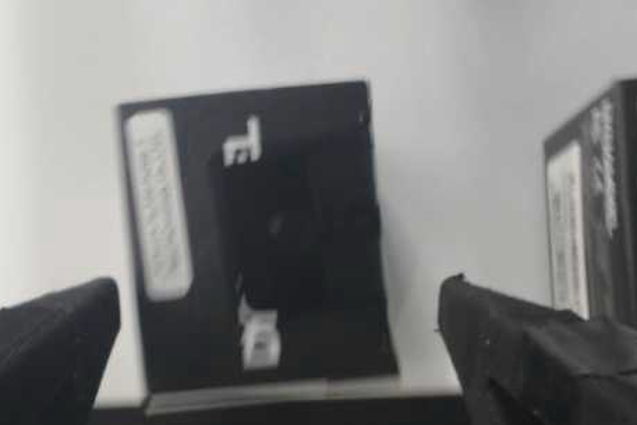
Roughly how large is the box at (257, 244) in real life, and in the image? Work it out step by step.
Real size ≈ 5.7 cm
Opposite edges: (242, 92), (273, 396)
Size in the image = sqrt((273 - 242)^2 + (396 - 92)^2) = 306 px
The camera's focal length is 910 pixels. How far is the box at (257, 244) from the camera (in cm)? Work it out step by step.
Depth = focal length * real size / size in the image = 910 * 5.7 / 306 = 17.0 cm
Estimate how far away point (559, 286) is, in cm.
20.9
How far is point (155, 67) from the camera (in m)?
0.22
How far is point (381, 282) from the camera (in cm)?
16.8
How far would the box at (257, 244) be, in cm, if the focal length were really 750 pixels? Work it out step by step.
Depth = focal length * real size / size in the image = 750 * 5.7 / 306 = 14.0 cm
